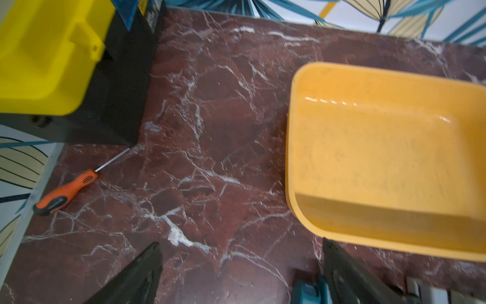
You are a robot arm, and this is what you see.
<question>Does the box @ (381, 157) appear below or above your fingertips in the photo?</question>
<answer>above</answer>
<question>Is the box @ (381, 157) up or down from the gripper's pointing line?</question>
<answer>down</answer>
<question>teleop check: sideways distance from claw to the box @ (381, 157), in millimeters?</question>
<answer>right by 250 millimeters</answer>
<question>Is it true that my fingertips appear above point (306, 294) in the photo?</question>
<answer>yes</answer>
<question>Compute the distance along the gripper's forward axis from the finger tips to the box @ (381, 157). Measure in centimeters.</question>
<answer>around 20.5 centimeters</answer>
